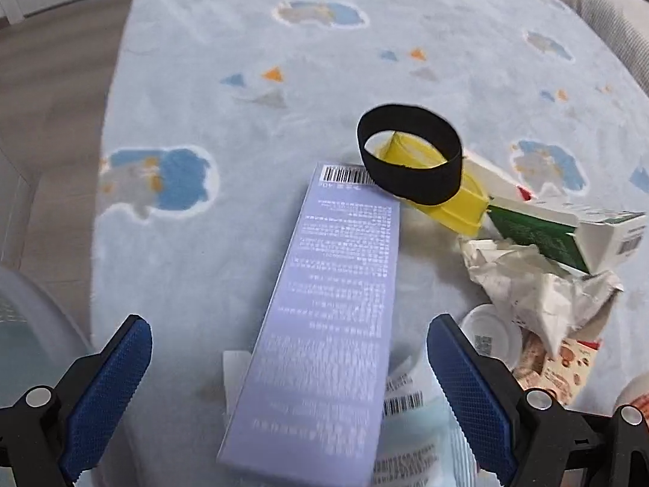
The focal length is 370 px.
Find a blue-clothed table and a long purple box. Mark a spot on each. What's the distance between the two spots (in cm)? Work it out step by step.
Blue-clothed table: pixel (287, 58), depth ≈ 26.9 cm
Long purple box: pixel (329, 299), depth ≈ 12.7 cm
Gap across the image ≈ 15.9 cm
Depth gap = 26.9 − 12.7 = 14.2 cm
Straight-line distance = √(gap across the image² + depth gap²) = √(15.9² + 14.2²) = 21.3 cm
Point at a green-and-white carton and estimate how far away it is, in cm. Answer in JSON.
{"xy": [571, 232], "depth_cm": 13.0}
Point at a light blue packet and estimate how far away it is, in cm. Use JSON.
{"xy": [414, 467], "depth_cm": 12.0}
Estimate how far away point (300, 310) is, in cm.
12.4
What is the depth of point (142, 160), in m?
0.217
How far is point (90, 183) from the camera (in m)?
0.742
